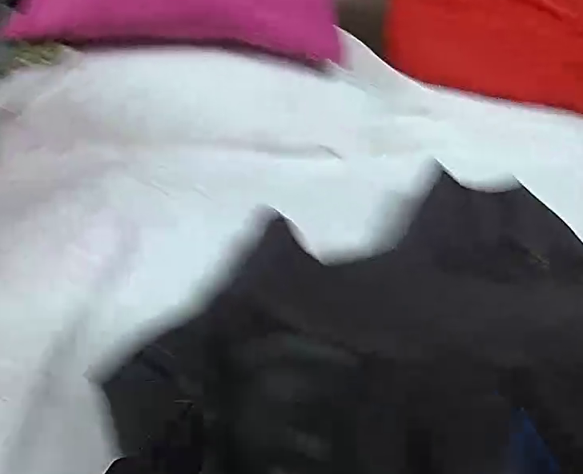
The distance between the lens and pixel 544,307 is 303 mm.
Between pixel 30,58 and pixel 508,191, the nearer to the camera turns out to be pixel 508,191.
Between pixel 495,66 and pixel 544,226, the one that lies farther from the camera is pixel 495,66.
